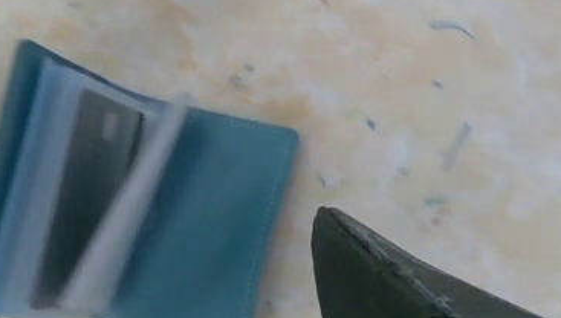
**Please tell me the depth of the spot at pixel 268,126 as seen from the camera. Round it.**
12 inches.

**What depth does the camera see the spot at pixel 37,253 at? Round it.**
9 inches.

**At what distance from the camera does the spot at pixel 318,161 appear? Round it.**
12 inches.

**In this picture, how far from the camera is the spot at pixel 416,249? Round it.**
12 inches.

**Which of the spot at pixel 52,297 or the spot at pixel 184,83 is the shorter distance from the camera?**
The spot at pixel 52,297.

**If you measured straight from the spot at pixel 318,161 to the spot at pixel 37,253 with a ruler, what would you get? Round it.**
5 inches.

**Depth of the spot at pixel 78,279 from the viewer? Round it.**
10 inches.

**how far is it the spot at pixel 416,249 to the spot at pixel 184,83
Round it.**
5 inches.

